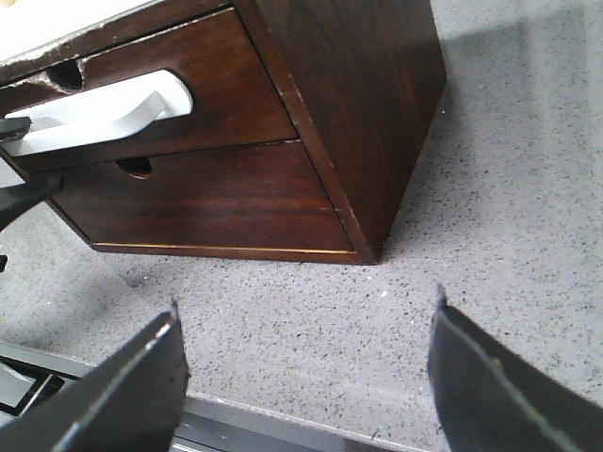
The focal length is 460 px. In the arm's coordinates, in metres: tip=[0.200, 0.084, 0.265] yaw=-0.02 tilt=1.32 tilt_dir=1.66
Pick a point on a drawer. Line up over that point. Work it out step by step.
Drawer: pixel (258, 197)
Spot straight below the gripper: below the picture
Gap right in the picture ≈ -0.064 m
Gap up in the picture ≈ 0.200 m
Picture right, in the arm's axes = (cos(yaw), sin(yaw)) = (cos(-0.02), sin(-0.02)) = (1.000, -0.020)
Picture up, in the arm's axes = (-sin(yaw), cos(yaw)) = (0.020, 1.000)
Move = gap right × picture right + gap up × picture up = -0.064 × (1.000, -0.020) + 0.200 × (0.020, 1.000) = (-0.060, 0.201) m
New position = tip + move = (0.200, 0.084) + (-0.060, 0.201) = (0.140, 0.285) m
Length of the move = √((-0.060)² + 0.201²) = 0.210 m
Lined up before moving (within 0.02 m)? 0.210 ≥ 0.02, so no
